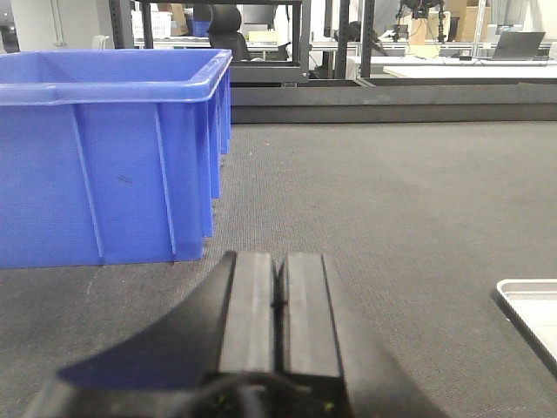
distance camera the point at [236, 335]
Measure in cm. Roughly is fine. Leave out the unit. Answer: 8
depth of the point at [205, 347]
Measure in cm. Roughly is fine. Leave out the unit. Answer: 7
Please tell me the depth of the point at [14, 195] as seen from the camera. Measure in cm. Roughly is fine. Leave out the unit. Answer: 37
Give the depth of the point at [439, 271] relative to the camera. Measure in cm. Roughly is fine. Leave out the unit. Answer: 40
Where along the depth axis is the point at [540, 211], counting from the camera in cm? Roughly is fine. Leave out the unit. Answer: 53
